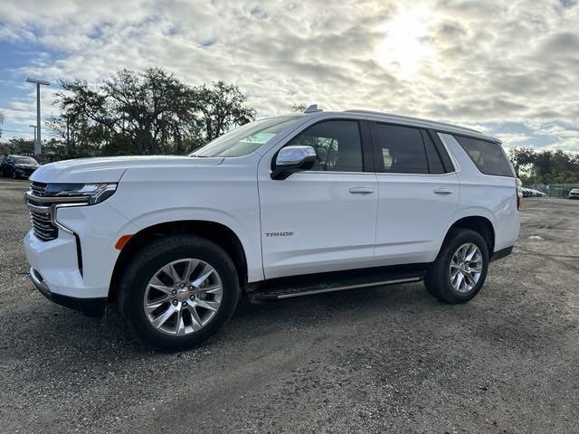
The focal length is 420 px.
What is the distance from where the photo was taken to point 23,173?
2500cm

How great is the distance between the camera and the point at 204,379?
2.88m

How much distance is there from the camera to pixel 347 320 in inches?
159

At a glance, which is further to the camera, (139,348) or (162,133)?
(162,133)

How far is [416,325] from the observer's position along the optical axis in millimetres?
3990

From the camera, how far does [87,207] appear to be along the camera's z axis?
279 centimetres

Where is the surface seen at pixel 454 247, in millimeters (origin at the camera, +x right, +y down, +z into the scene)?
(1785, 328, 4523)

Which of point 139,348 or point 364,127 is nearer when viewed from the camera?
point 139,348

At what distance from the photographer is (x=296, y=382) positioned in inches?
114

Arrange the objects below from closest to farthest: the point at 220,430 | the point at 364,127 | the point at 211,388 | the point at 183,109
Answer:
the point at 220,430
the point at 211,388
the point at 364,127
the point at 183,109

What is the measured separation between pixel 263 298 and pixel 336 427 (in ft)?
4.02

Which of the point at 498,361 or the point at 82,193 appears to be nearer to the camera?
the point at 82,193

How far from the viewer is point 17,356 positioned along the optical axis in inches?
121

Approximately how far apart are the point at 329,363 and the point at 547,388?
1.54 meters

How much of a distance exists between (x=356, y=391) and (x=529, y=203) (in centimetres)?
3054

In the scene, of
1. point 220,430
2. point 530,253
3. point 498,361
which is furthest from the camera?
point 530,253

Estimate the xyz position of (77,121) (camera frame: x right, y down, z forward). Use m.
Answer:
(-14.71, -6.62, 29.00)

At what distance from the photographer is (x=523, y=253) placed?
26.1 feet

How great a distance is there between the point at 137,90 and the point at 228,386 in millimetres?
29695

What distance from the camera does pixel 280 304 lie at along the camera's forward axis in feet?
14.5

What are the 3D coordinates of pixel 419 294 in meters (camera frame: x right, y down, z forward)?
(1.56, 0.93, 5.02)

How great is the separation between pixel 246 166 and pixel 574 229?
42.1ft

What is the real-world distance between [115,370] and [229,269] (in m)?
1.06
